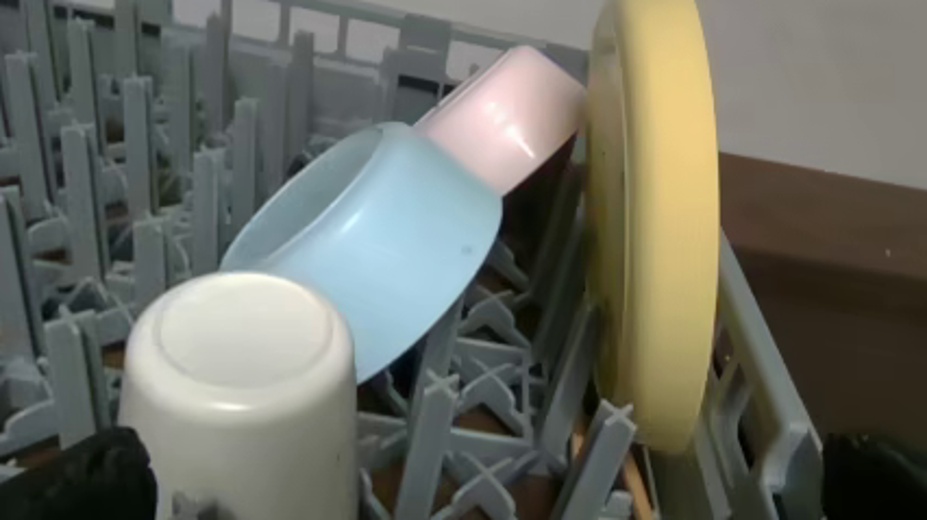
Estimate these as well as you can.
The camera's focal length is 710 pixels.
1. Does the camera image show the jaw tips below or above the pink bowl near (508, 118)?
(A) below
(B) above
(A)
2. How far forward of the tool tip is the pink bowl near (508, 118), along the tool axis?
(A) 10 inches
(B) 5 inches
(A)
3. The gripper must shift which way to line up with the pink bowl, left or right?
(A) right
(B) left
(A)
